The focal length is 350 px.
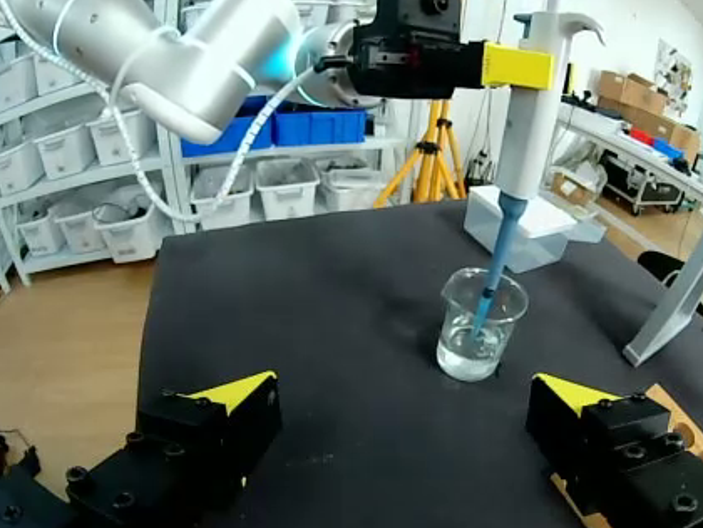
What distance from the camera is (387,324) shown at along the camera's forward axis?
0.35 meters

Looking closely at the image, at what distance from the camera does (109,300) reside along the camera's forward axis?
4.609 ft

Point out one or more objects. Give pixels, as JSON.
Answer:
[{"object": "beaker", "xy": [479, 326]}]

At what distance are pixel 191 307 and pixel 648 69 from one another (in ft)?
14.76

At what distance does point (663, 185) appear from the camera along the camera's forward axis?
2.31 metres

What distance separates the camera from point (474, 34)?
190.4 centimetres

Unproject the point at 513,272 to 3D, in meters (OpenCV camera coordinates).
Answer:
(0.206, 0.012, 0.420)

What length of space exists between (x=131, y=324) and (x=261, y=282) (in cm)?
128.5

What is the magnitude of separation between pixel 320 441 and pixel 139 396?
16.7 cm

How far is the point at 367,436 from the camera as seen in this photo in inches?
9.77

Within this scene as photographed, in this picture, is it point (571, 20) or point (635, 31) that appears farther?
point (635, 31)

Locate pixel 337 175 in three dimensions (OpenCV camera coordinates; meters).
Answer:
(-0.082, -0.469, 1.839)

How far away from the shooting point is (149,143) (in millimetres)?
1462

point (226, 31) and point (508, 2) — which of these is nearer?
point (226, 31)

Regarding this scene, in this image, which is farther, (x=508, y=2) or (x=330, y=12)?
(x=508, y=2)

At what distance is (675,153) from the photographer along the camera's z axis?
1.27 m

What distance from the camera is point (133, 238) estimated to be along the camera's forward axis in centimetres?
142.0

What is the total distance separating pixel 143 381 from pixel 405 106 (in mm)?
2045
